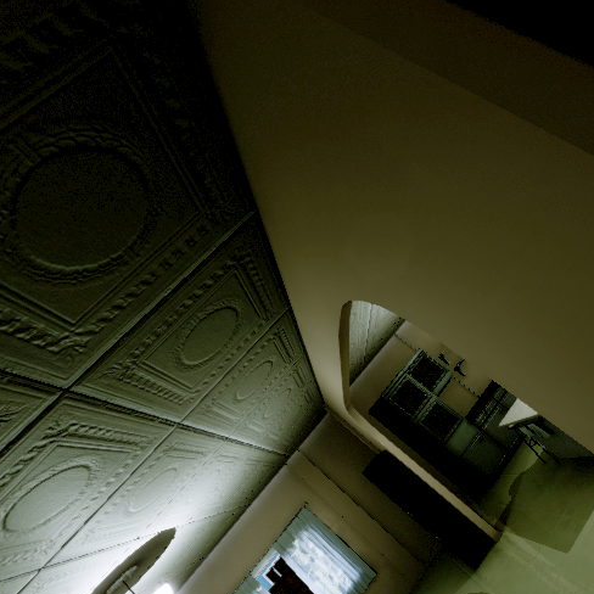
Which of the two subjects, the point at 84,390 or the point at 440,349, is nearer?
the point at 84,390

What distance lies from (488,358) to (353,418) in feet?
13.2

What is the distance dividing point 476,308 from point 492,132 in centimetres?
53

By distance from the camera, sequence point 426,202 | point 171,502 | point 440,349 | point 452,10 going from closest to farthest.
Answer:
point 452,10 → point 426,202 → point 171,502 → point 440,349

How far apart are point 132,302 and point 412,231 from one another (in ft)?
3.32

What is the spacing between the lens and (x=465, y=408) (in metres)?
6.69

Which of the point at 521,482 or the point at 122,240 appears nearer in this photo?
the point at 122,240

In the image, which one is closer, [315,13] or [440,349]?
[315,13]

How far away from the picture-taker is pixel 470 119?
65 centimetres

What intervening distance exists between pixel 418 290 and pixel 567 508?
385 cm

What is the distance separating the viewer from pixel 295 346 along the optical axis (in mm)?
3168

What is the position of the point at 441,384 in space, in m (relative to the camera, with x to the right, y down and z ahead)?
(2.59, 1.56, 6.65)

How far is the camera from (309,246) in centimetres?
159

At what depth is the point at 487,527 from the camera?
4.32 m

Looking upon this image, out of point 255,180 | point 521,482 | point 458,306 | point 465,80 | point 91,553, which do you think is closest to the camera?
point 465,80

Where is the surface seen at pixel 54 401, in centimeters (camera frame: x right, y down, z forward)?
(-86, 38, 145)

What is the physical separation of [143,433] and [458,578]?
15.4 ft

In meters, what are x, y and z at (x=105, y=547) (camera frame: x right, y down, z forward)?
(-1.29, 1.70, 2.63)

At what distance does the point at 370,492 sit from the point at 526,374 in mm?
6119

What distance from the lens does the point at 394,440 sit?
6627 millimetres

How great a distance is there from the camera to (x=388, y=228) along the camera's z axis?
107 centimetres

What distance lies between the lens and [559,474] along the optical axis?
13.4 feet

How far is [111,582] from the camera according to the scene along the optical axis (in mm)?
3181
